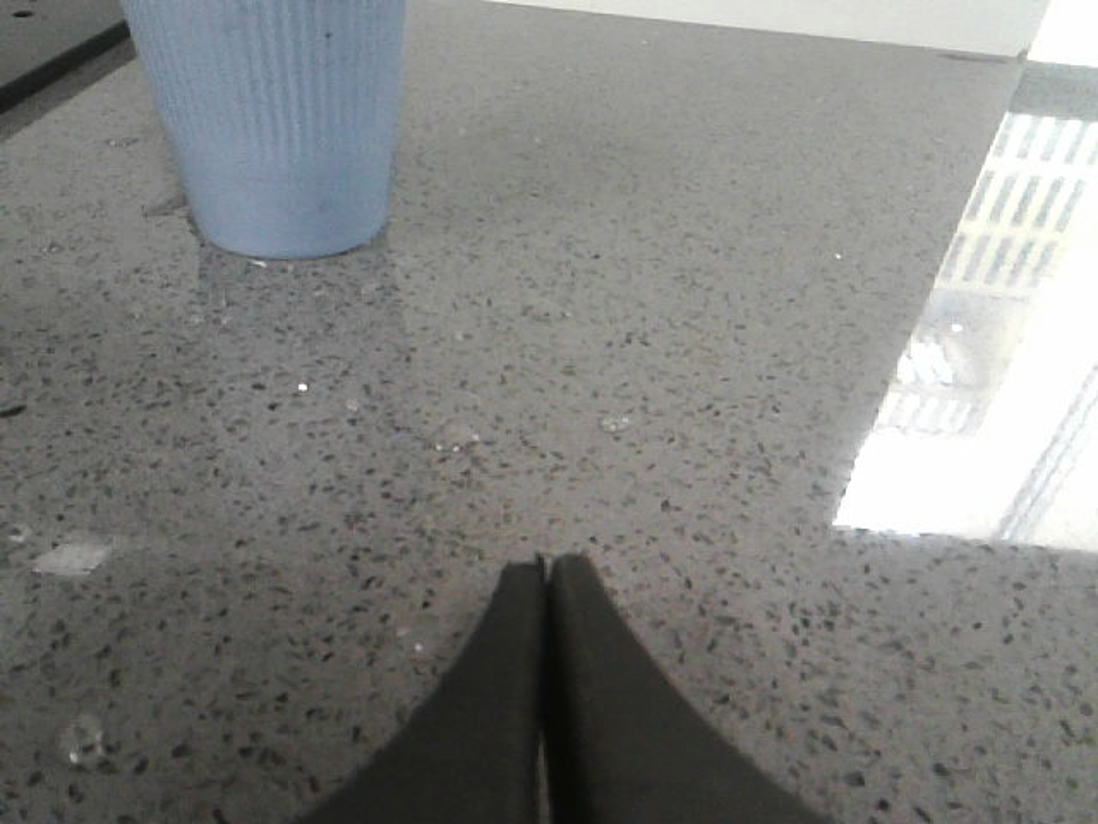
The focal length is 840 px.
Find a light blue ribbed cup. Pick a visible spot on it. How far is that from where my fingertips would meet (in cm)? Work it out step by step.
Where the fingertips would meet: pixel (565, 623), depth ≈ 11.7 cm
Light blue ribbed cup: pixel (266, 112), depth ≈ 21.8 cm
Ahead = object depth − fingertip depth = 21.8 − 11.7 = 10.1 cm
Right of the fingertips ≈ -7.4 cm
Down from the fingertips ≈ -10.4 cm
Distance = √(ahead² + right² + down²) = √(10.1² + (-7.4)² + (-10.4)²) = 16.3 cm
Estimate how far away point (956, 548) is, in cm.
19.2
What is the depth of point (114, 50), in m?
0.356
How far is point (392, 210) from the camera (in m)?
0.277
